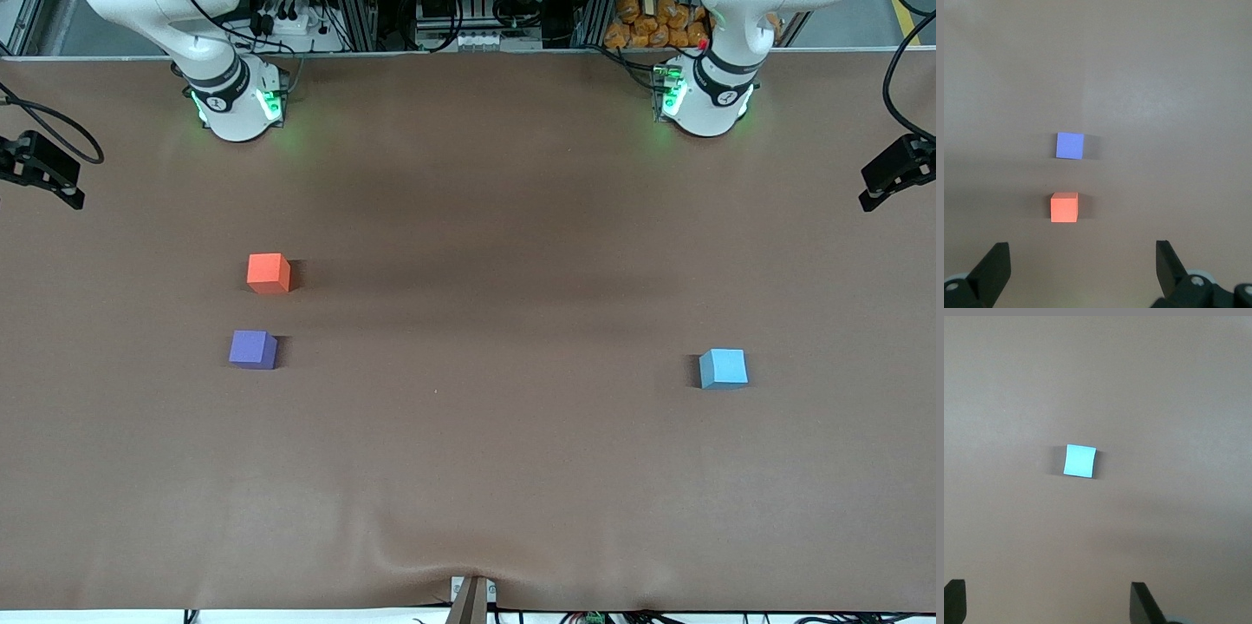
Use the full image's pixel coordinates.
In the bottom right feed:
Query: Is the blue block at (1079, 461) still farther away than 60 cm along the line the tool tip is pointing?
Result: No.
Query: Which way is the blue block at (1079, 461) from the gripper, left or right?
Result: Right.
